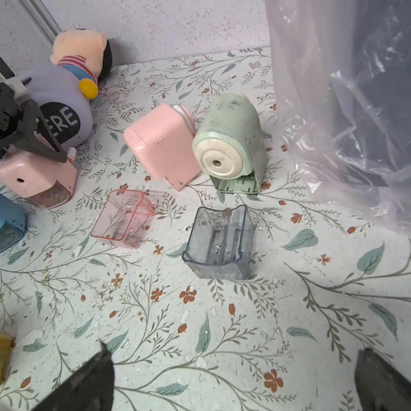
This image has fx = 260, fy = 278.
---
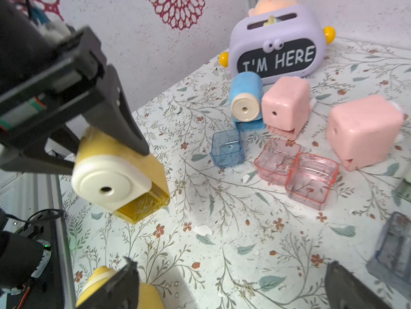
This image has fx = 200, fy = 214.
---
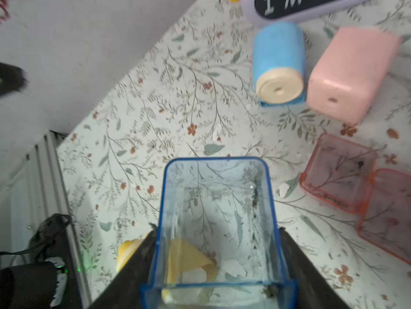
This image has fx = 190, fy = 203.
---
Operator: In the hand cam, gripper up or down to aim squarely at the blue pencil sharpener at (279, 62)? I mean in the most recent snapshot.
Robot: Up.
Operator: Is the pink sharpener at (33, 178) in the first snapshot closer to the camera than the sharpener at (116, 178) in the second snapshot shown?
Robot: Nope.
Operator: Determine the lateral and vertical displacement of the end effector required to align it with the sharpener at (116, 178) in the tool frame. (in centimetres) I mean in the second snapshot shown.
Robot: 9.8 cm left, then 0.7 cm up.
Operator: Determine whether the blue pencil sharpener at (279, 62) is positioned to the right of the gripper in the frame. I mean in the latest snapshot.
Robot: Yep.
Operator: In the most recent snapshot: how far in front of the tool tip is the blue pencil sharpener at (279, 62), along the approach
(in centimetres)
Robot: 13.6 cm.
